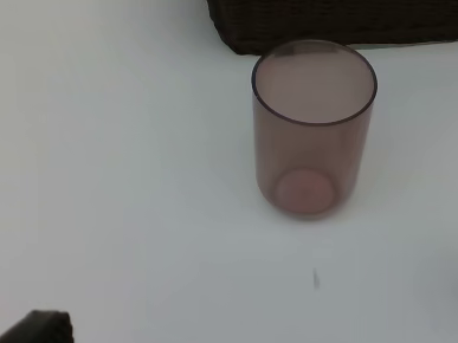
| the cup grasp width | 6.6 cm |
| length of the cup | 11.0 cm |
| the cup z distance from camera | 38.0 cm |
